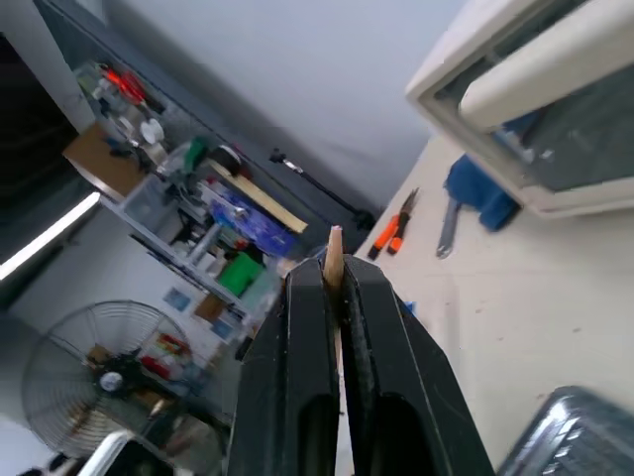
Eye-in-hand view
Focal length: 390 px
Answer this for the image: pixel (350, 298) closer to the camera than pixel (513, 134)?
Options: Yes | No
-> Yes
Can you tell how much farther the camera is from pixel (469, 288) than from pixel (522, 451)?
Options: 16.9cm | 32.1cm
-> 16.9cm
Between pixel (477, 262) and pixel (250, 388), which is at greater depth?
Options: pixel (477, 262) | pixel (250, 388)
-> pixel (477, 262)
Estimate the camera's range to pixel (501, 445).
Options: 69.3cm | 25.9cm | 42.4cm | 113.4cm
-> 25.9cm
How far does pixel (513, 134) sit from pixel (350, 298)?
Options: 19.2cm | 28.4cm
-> 28.4cm
